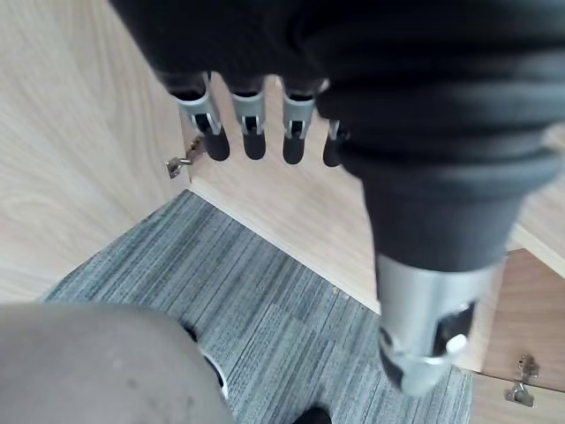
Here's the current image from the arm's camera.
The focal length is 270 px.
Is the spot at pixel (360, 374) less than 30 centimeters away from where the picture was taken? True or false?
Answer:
false
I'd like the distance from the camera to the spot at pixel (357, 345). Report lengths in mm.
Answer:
634
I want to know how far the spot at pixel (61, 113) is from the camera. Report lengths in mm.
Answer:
217
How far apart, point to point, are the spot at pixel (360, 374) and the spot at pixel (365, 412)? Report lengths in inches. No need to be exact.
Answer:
3
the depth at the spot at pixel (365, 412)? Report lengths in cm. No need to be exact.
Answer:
60
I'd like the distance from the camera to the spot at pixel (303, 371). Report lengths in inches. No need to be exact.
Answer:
23
